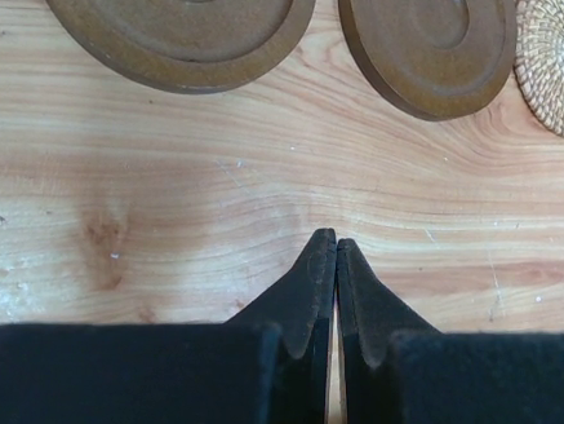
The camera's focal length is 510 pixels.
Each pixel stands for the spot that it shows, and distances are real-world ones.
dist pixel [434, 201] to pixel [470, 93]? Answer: I get 59 millimetres.
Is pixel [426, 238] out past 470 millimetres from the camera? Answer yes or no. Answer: no
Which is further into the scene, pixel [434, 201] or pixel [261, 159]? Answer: Pixel [434, 201].
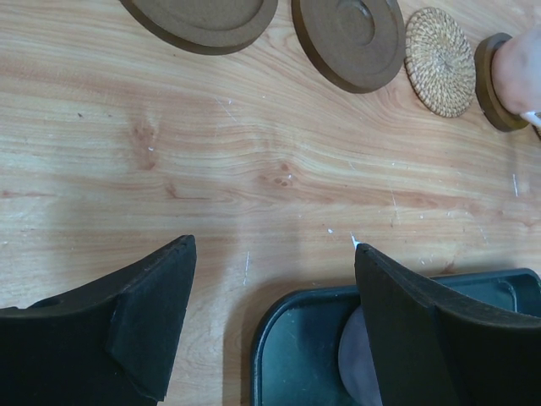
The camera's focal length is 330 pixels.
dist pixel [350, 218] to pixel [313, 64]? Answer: I get 119 millimetres.
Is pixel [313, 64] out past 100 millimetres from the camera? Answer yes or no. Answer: yes
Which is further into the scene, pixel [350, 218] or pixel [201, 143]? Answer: Pixel [350, 218].
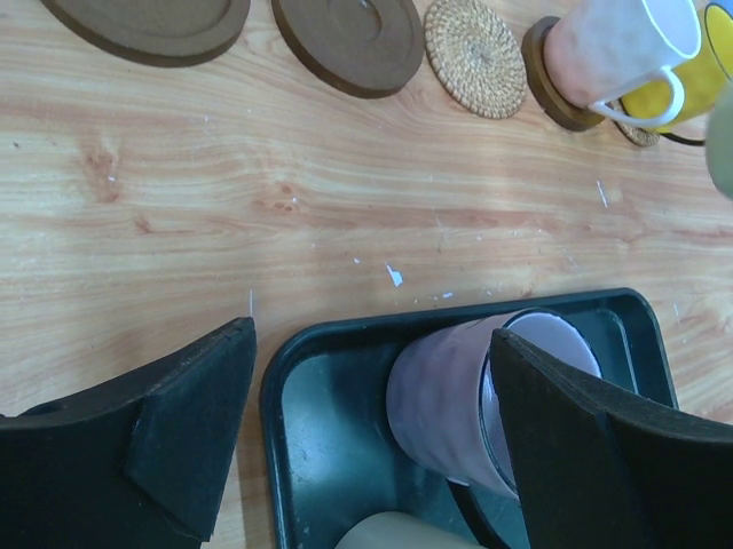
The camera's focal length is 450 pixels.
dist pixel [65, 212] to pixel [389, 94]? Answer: I get 207 millimetres.
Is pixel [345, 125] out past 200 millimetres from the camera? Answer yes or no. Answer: yes
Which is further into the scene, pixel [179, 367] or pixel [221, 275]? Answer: Pixel [221, 275].
